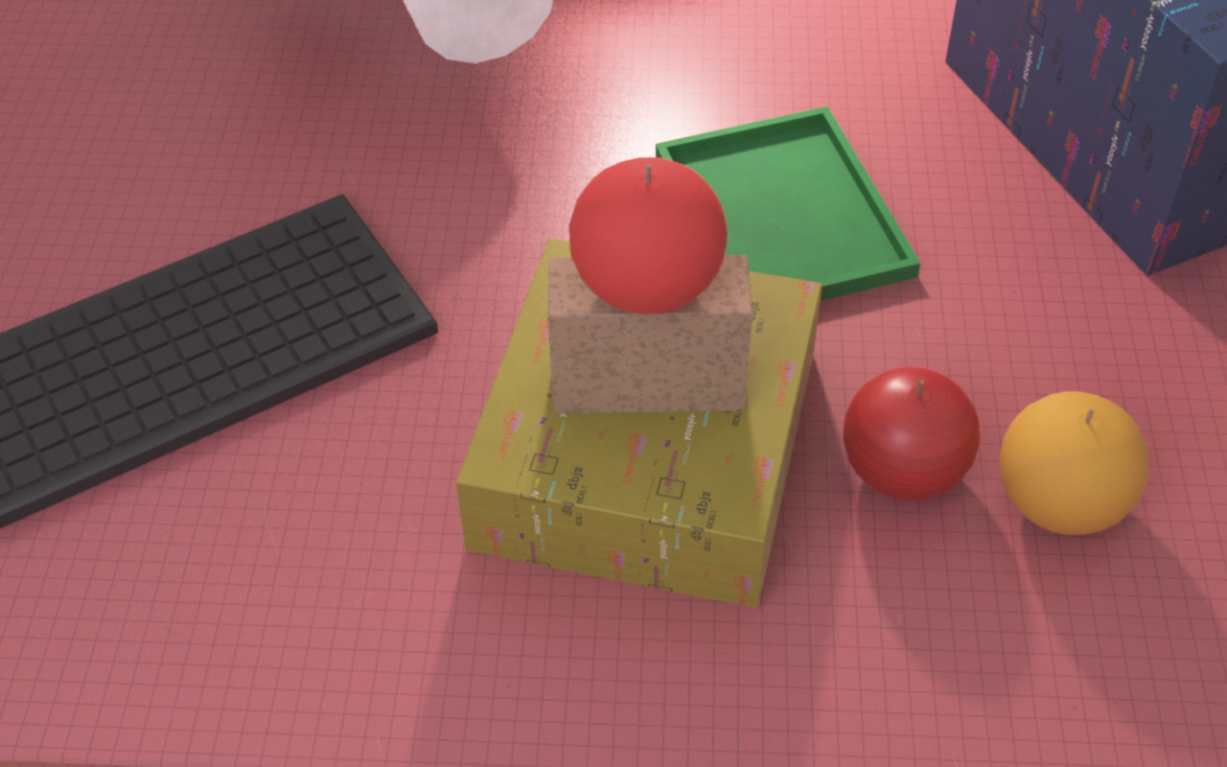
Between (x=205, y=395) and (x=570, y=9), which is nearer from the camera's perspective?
(x=205, y=395)

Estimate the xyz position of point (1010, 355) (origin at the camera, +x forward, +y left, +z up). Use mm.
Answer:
(974, -235, 17)

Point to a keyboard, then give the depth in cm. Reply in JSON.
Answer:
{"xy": [195, 351], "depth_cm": 96.1}

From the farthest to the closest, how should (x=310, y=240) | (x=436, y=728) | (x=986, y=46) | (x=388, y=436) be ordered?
(x=986, y=46) → (x=310, y=240) → (x=388, y=436) → (x=436, y=728)

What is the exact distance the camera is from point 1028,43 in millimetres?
1045

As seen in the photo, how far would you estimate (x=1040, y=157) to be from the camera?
107.6 cm

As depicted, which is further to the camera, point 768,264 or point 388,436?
point 768,264

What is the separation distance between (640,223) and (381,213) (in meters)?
0.342

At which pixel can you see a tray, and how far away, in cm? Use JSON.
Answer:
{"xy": [799, 202], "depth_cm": 105.4}

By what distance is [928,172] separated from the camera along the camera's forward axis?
42.35 inches

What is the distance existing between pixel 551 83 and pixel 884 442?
1.334 ft

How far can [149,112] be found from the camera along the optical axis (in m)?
1.122

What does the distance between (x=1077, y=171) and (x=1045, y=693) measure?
36.8 centimetres

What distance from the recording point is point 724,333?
0.821m

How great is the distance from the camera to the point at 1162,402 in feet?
3.117

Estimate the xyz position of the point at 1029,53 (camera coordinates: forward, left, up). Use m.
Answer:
(1.048, -0.265, 0.210)

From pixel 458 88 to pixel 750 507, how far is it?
17.39 inches

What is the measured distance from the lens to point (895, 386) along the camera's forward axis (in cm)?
87.4

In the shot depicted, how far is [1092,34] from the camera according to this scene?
98.0 centimetres
